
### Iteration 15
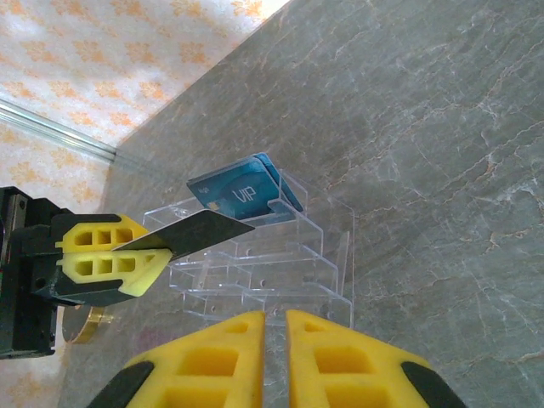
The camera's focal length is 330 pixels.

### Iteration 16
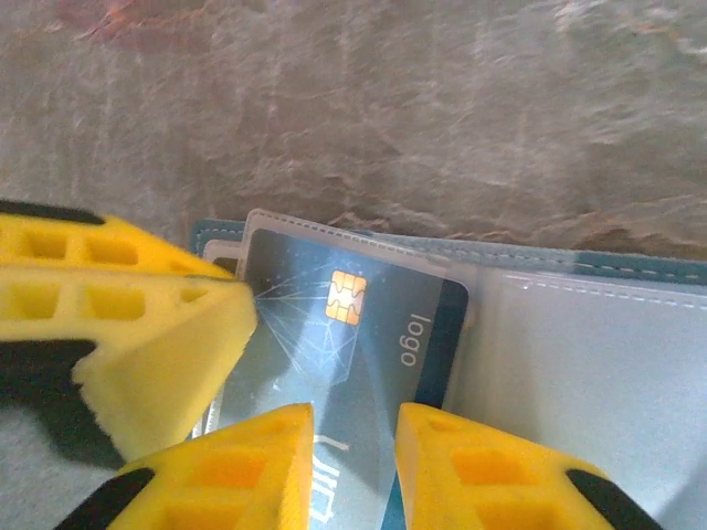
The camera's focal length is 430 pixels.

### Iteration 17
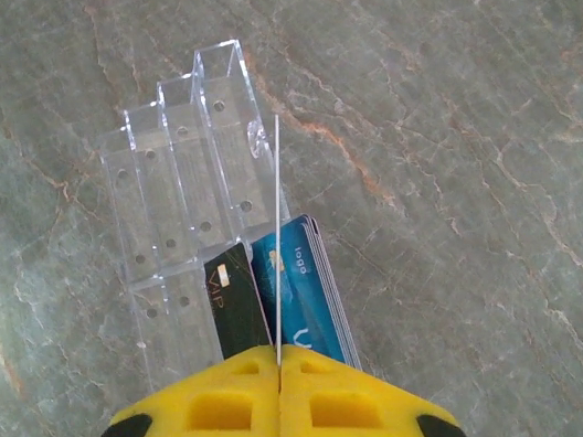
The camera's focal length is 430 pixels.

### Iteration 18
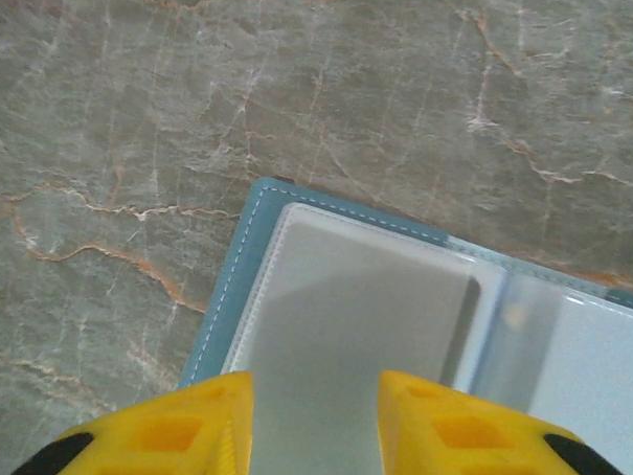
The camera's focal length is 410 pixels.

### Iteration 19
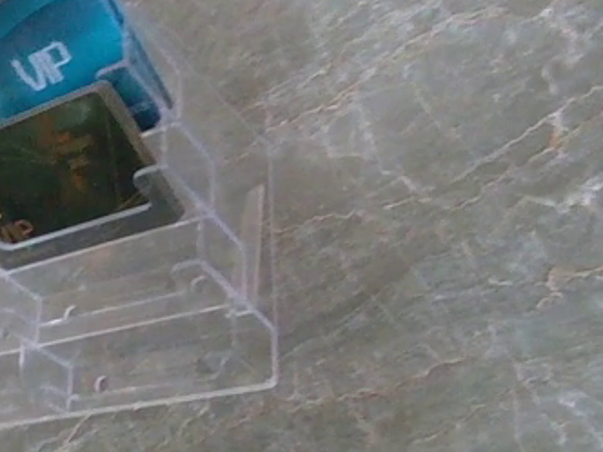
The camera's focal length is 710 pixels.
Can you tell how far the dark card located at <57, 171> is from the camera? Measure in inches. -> 9.4
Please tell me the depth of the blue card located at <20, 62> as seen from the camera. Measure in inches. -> 9.1
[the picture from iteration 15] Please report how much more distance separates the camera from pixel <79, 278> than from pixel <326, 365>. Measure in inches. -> 5.0
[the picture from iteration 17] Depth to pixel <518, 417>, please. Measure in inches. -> 11.3
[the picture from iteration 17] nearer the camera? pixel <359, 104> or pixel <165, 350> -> pixel <165, 350>
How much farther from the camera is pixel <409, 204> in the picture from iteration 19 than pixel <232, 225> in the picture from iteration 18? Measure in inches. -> 5.4
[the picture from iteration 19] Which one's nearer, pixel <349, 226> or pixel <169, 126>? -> pixel <169, 126>
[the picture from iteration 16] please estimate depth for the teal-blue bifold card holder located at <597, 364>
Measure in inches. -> 3.0
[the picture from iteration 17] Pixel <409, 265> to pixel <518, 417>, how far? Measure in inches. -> 4.7
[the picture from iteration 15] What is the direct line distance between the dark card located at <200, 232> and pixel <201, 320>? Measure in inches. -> 8.8
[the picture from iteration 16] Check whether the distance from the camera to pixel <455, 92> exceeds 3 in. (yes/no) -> yes
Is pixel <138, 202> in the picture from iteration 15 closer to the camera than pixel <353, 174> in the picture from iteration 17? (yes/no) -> no
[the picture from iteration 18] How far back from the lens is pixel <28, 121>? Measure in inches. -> 5.7
